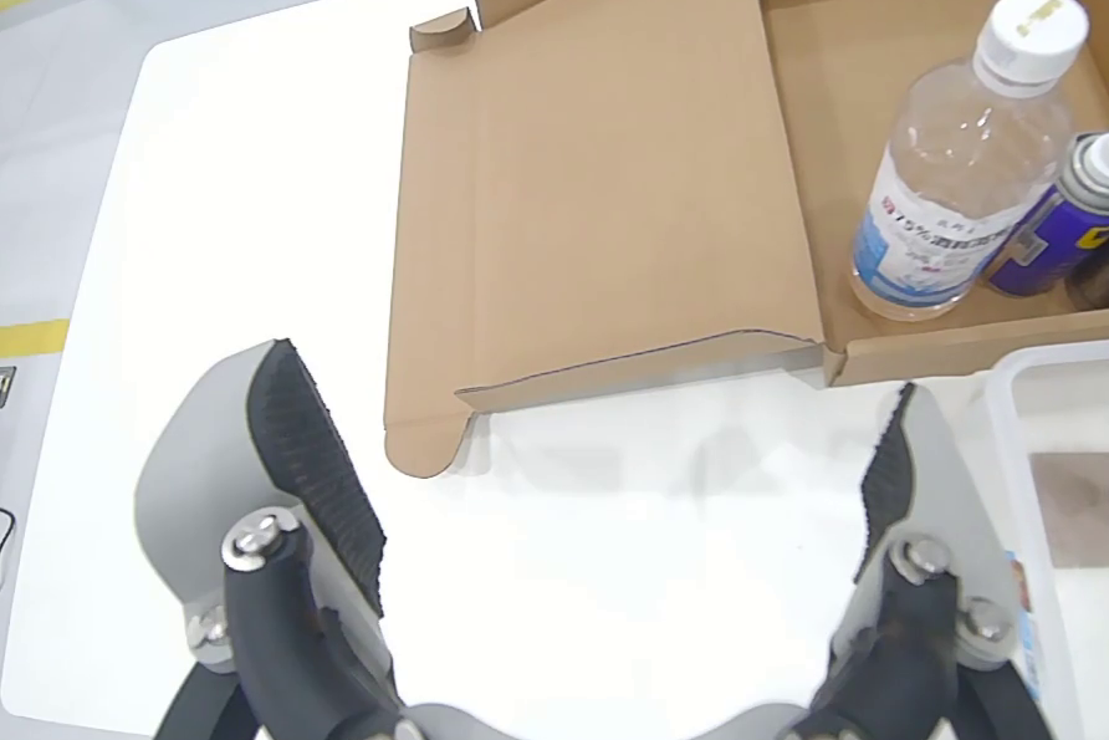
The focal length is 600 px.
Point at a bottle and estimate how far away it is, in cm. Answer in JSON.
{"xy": [984, 129], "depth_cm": 21.2}
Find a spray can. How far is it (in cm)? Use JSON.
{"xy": [1105, 180], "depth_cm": 24.4}
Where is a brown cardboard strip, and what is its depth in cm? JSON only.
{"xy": [1105, 526], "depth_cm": 29.6}
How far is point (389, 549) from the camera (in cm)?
36.7
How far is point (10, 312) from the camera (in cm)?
152.8
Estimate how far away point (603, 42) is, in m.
0.40
